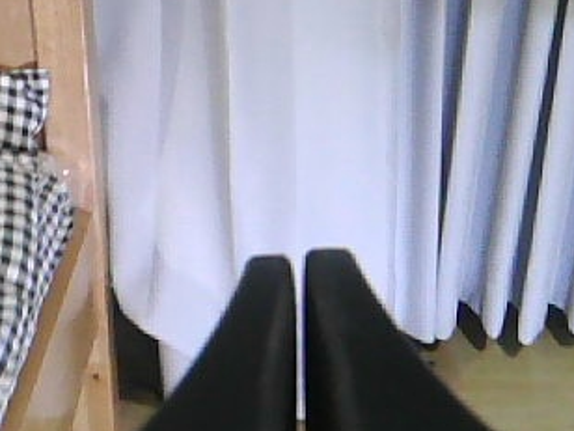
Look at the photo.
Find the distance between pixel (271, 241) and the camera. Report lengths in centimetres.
About 126.9 centimetres

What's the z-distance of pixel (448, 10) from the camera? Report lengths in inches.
About 50.8 inches

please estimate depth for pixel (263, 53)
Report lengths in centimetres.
About 117.2 centimetres

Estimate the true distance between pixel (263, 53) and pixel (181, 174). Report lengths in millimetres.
About 203 millimetres

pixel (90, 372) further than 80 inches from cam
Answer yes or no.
No

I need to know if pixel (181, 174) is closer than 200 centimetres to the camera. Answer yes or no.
Yes

